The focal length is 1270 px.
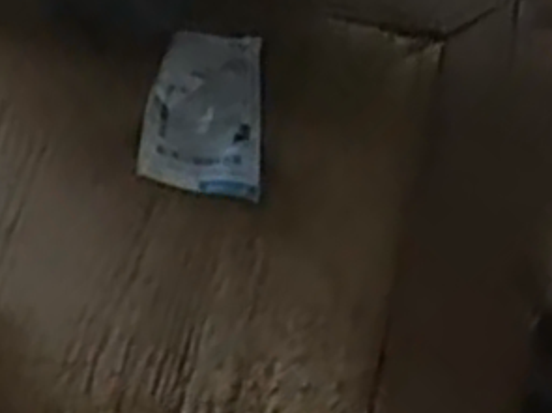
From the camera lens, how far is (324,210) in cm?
79.2

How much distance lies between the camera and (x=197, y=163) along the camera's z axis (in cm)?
80.0

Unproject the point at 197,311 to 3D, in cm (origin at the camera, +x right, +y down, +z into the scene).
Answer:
(-4.8, 6.4, 77.1)

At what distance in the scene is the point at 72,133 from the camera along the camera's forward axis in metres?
0.811

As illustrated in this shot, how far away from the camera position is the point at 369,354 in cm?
75.7

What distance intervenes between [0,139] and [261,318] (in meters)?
0.208

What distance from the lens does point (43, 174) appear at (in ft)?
2.647

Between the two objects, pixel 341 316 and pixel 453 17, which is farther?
pixel 453 17

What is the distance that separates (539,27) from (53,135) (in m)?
0.328

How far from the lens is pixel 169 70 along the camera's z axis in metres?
0.834

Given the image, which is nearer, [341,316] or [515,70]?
[341,316]

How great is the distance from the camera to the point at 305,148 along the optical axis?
2.637ft

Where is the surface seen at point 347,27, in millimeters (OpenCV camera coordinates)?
(47, -119, 845)

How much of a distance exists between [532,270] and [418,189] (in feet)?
0.290

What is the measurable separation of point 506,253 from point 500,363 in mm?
75

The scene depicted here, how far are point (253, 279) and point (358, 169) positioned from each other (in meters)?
0.099

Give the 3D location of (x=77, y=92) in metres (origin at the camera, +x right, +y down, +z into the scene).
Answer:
(-0.127, -0.073, 0.814)

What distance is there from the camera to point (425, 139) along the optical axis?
32.45 inches

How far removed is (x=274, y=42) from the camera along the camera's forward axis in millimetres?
837

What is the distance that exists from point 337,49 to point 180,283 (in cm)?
18.8
